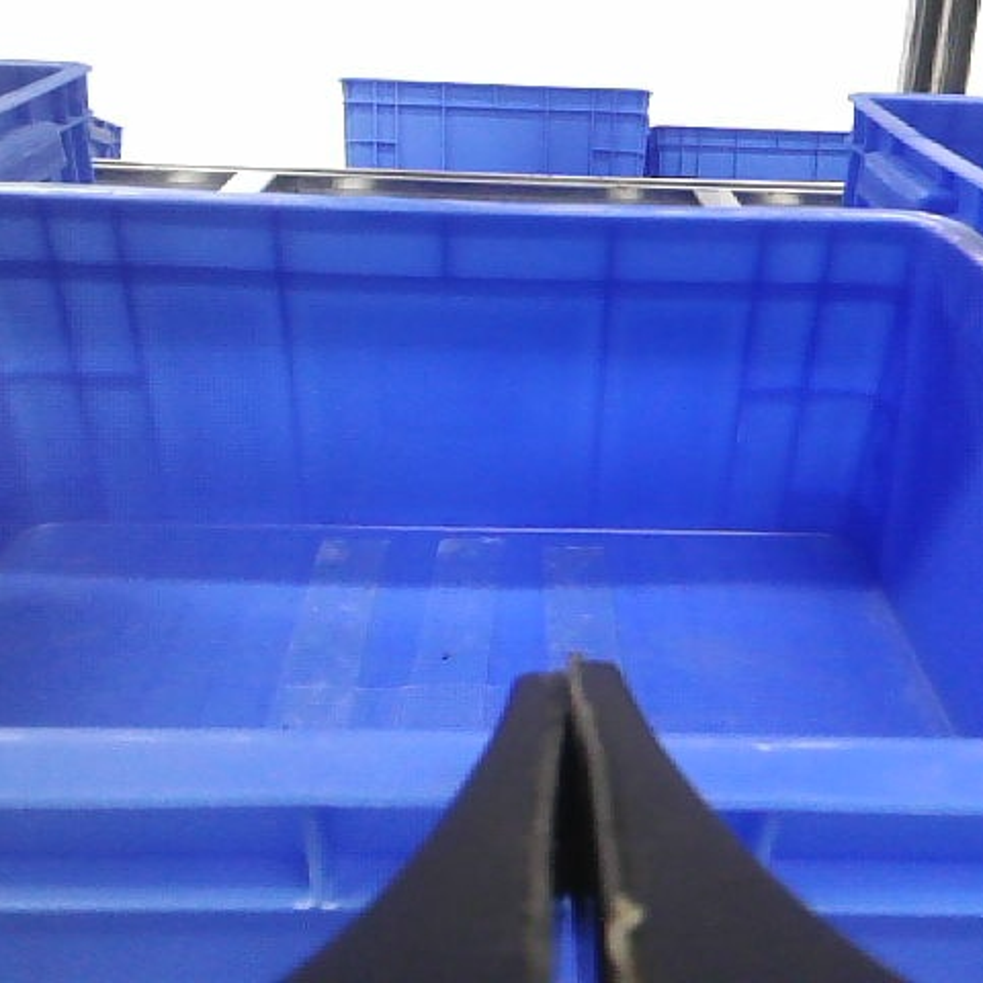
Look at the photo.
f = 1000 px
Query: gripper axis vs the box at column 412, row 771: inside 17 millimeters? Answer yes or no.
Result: no
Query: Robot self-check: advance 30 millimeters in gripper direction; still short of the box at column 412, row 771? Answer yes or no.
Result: no
